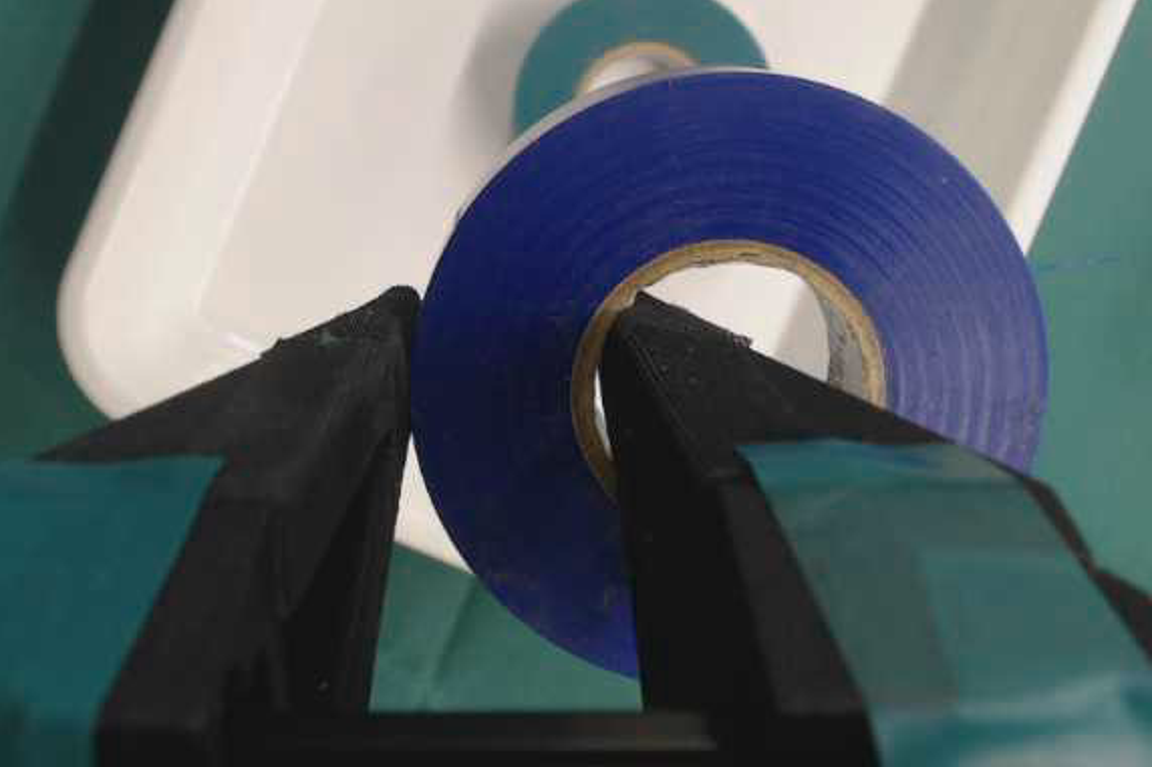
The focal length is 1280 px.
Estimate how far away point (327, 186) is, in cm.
36.7
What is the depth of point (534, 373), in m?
0.148
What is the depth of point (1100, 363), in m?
0.366
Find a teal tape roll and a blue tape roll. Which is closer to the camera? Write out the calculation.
Teal tape roll: pixel (665, 23), depth ≈ 34.3 cm
Blue tape roll: pixel (643, 172), depth ≈ 14.3 cm
Depths: 14.3 < 34.3
Answer: blue tape roll
